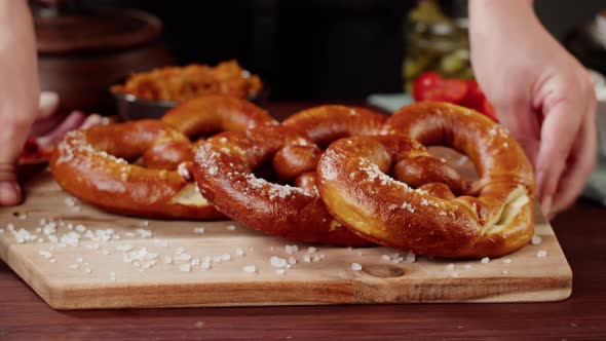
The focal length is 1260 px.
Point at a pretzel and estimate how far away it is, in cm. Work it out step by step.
Location: (426, 186)
Edge pixels: (317, 169), (531, 198)
Size in pixels = √((531 − 317)² + (198 − 169)²) = 216 px
Actual size ≈ 12.5 cm
Depth = focal length × actual size / size in pixels = 1260 × 12.5 / 216 = 72.9 cm
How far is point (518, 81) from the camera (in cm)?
85.4
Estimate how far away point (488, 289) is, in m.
0.711
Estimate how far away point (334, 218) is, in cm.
72.9
